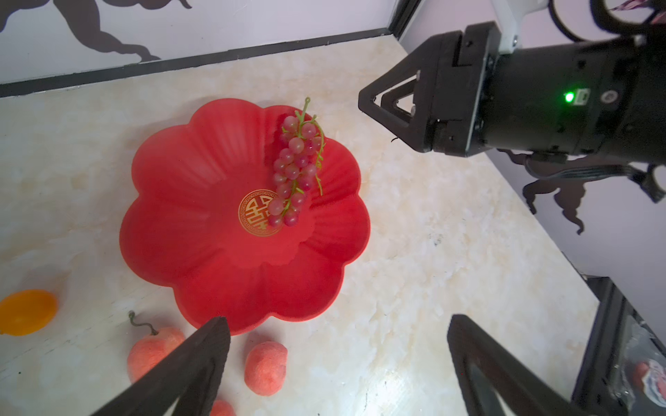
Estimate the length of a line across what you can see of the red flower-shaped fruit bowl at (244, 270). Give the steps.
Actual size ≈ 23.5 cm
Edge pixels: (137, 198), (367, 239)
Apparent size = √((367 - 137)² + (239 - 198)²) = 234 px
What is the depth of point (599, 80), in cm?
11.2
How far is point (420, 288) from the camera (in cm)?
33.7
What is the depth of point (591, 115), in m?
0.116
